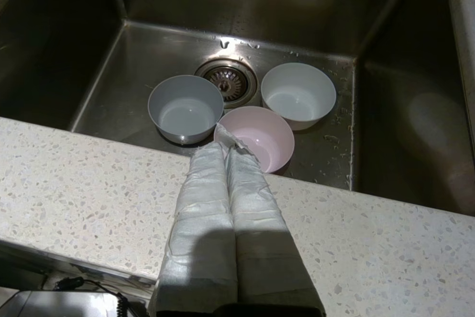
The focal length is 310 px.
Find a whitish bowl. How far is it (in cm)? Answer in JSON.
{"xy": [299, 93], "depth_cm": 53.5}
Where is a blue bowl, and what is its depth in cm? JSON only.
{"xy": [185, 107], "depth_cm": 53.0}
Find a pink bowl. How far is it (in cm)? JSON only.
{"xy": [257, 135], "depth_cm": 49.0}
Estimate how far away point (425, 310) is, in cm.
19.4
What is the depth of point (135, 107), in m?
0.533
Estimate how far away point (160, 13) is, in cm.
58.8
